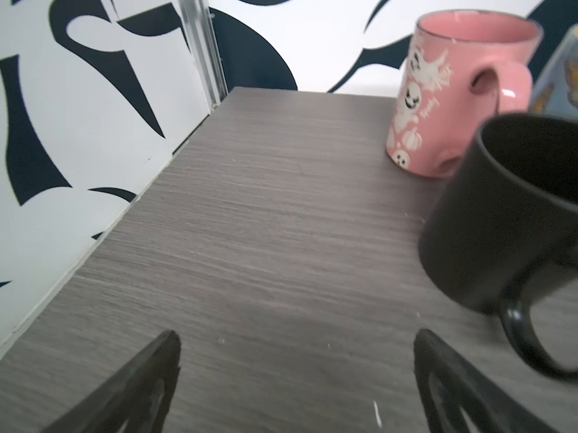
**Question:** Aligning with the black mug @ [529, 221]. Lateral correction? Vertical correction?
(A) right by 4 in, up by 1 in (B) left by 4 in, down by 1 in (C) right by 4 in, down by 1 in (D) left by 4 in, up by 1 in
**Answer:** A

**Question:** how far away is the black mug from the camera in this shot
(A) 3 in (B) 4 in (C) 2 in (D) 6 in
**Answer:** B

